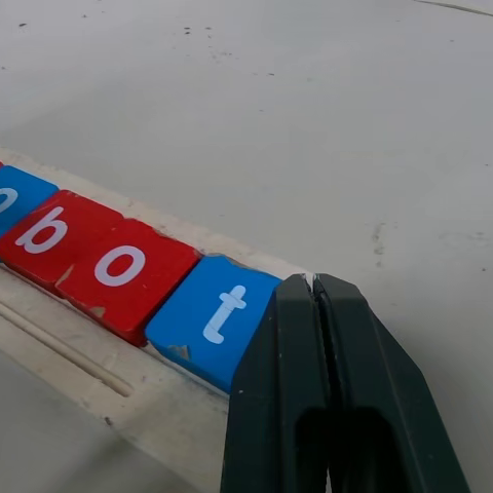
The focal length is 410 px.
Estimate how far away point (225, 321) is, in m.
0.100
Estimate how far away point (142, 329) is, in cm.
10.2
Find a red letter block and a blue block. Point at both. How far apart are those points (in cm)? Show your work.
Red letter block: pixel (128, 271), depth: about 11.1 cm
Blue block: pixel (204, 328), depth: about 9.9 cm
Gap across the image: about 2.6 cm
Depth gap = 11.1 - 9.9 = 1.2 cm
Distance = sqrt(gap across the image^2 + depth gap^2) = sqrt(2.6^2 + 1.2^2) = 2.9 cm
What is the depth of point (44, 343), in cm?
10.5
